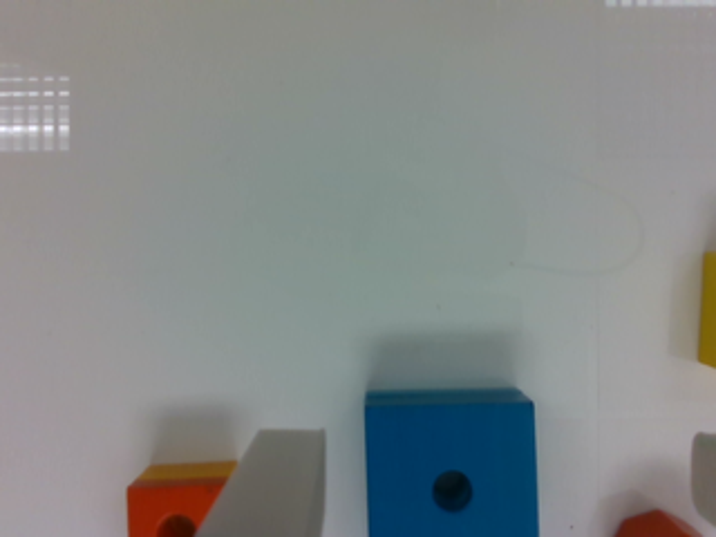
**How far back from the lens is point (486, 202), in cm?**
About 30.3 centimeters.

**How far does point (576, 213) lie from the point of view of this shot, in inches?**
It's about 11.9 inches away.

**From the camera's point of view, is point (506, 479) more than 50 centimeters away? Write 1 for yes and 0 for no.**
0

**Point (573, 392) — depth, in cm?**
Point (573, 392) sits about 30.5 centimeters away.

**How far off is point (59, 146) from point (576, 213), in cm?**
Just about 22.8 centimeters.

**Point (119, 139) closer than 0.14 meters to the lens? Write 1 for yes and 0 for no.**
0

